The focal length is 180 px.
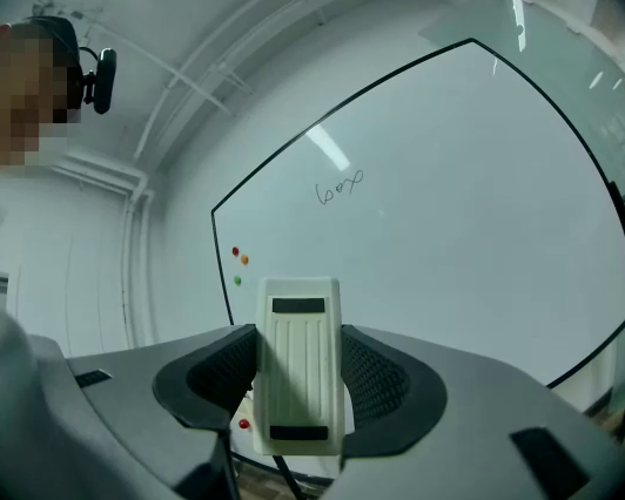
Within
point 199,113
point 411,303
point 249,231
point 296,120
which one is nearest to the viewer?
point 411,303

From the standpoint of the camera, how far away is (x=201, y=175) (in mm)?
1396

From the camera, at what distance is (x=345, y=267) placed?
1.341 ft

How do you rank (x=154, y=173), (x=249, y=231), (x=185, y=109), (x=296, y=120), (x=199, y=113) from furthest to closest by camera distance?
(x=154, y=173) > (x=199, y=113) > (x=185, y=109) > (x=296, y=120) > (x=249, y=231)

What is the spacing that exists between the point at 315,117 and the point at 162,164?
2.289 m

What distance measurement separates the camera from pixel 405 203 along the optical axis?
0.351m

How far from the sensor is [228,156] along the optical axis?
1231 mm

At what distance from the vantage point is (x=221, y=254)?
0.650 meters

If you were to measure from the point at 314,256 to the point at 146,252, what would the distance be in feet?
6.449

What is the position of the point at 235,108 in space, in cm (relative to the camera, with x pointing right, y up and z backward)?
(-73.1, 134.6, -130.9)

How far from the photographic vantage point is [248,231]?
58.1 cm

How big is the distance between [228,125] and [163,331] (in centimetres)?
209.8

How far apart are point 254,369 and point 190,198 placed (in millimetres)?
1825

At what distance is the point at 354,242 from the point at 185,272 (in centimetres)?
154.5

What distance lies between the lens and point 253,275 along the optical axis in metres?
0.555

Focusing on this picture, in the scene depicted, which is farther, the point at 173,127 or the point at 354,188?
the point at 173,127

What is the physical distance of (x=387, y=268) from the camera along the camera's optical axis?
364 millimetres

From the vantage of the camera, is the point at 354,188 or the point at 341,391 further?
the point at 354,188

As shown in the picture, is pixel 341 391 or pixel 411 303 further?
pixel 411 303

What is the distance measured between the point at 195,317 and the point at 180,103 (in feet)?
6.713

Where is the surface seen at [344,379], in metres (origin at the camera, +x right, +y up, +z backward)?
(0.020, -0.078, -0.094)

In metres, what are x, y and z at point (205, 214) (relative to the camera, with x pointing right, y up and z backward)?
(-0.870, 0.281, -1.278)

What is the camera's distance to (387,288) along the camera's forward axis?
36.0 centimetres
